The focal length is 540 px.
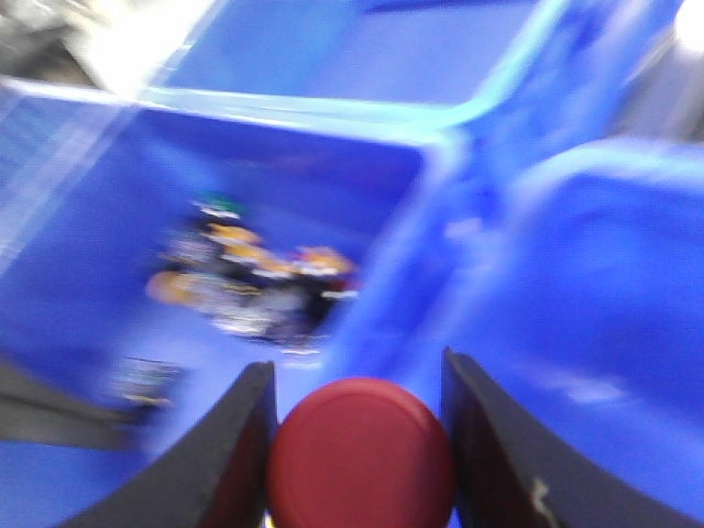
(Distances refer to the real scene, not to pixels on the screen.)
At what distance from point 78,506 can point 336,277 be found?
0.789 ft

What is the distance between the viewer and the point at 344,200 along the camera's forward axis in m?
0.423

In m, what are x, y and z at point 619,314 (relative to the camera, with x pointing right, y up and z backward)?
(0.154, -0.036, -0.318)

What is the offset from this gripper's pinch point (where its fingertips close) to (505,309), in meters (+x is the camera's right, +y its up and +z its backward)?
(0.068, 0.006, -0.130)

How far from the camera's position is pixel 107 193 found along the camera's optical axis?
1.799 feet

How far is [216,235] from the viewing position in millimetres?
534

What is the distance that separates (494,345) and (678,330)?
12.6 centimetres

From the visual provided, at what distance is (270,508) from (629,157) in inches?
7.73

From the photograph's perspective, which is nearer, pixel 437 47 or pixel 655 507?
pixel 655 507

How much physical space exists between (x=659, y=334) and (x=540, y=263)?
110mm

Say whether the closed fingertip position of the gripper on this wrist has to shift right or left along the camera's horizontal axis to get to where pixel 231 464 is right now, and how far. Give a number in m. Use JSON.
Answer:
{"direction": "left", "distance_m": 0.019}

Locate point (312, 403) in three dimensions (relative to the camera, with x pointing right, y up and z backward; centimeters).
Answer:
(-0.8, -2.8, -10.2)

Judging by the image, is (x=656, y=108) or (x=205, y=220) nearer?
(x=656, y=108)

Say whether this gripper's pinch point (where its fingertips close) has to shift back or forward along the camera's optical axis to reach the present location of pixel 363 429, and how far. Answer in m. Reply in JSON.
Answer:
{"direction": "back", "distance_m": 0.018}

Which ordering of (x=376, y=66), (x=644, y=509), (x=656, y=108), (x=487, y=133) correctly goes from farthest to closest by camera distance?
(x=376, y=66), (x=656, y=108), (x=487, y=133), (x=644, y=509)

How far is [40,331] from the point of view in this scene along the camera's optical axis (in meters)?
0.518

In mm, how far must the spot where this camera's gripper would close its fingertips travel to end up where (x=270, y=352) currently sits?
334

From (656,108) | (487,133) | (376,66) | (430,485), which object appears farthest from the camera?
(376,66)

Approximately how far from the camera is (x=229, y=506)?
7.8 centimetres

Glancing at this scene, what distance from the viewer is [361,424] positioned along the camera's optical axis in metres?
0.100

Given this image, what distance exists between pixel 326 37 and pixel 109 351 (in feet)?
1.444

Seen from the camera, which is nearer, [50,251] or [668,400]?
[668,400]

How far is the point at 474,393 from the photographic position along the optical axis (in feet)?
0.308

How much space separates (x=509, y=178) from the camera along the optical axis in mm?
339

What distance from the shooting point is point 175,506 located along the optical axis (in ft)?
0.218

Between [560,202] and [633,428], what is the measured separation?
15.0cm

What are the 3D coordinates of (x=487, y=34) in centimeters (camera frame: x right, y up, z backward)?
(13.7, 22.7, -56.6)
